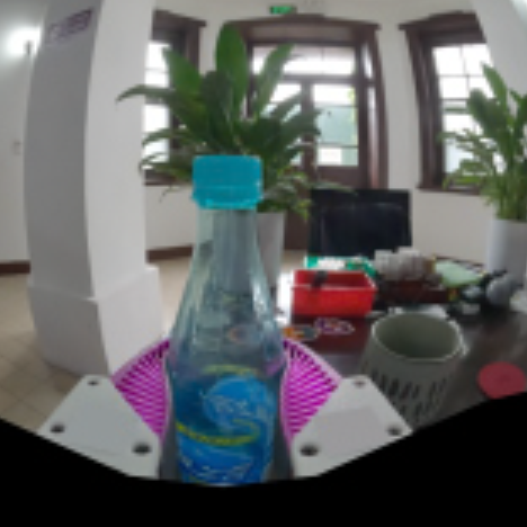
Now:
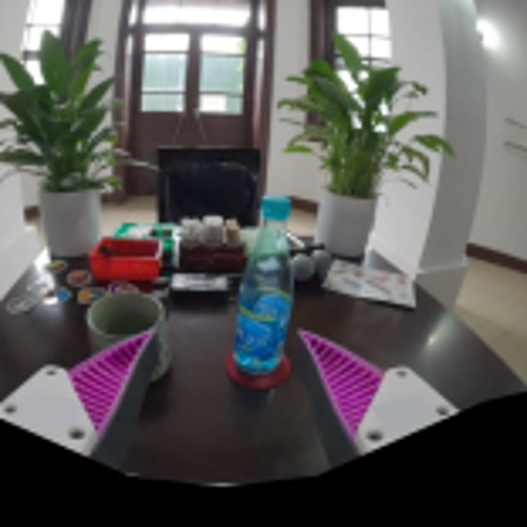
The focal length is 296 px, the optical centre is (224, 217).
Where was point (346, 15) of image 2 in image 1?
[442, 55]
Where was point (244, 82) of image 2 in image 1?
[358, 133]
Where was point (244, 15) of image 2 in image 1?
[350, 63]
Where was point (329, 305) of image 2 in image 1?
[522, 323]
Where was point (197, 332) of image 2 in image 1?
hidden
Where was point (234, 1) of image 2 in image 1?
[338, 49]
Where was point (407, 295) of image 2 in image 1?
out of view
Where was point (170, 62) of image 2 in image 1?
hidden
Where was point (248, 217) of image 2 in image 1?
hidden
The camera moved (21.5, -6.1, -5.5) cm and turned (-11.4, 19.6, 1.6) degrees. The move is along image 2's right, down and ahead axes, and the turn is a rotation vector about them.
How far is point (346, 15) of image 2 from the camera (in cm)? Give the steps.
Match in image 1: (442, 55)
Lens distortion: too large to triangulate
Estimated depth ≈ 273.5 cm
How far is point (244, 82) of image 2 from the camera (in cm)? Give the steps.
Match in image 1: (358, 133)
Lens distortion: too large to triangulate
Estimated depth ≈ 344.1 cm
